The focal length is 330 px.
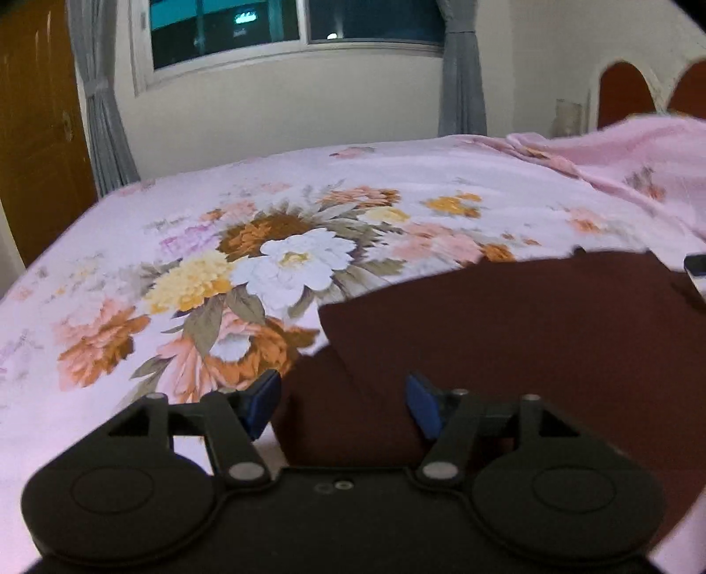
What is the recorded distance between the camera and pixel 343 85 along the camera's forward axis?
1.347 meters

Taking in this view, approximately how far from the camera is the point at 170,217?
0.501 metres

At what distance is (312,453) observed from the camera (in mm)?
152

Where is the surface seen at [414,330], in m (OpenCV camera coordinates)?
(0.046, 0.019, 0.210)

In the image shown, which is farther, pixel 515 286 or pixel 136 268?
pixel 136 268

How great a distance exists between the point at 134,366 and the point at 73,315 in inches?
6.07

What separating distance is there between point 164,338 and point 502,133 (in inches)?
78.15

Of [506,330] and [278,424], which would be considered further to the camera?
[506,330]

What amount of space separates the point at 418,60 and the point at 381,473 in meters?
1.837

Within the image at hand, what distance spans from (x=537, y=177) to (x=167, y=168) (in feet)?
5.069

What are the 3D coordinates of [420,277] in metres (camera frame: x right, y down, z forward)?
(0.062, -0.019, 0.261)

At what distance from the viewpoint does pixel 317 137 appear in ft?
4.783

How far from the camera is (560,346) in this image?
185mm

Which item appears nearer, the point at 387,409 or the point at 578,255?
the point at 387,409

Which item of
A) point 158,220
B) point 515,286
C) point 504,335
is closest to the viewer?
point 504,335

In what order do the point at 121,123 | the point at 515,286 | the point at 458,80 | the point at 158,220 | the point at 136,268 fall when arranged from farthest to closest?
1. the point at 458,80
2. the point at 121,123
3. the point at 158,220
4. the point at 136,268
5. the point at 515,286

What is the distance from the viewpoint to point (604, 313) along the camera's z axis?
0.675 feet

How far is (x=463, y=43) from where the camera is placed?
120.2cm

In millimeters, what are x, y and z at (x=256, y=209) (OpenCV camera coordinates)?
(-130, -136, 466)

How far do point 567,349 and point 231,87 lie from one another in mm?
1626

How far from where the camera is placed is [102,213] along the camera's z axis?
0.587 meters

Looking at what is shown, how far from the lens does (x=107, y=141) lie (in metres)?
1.070

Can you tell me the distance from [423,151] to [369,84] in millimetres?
982
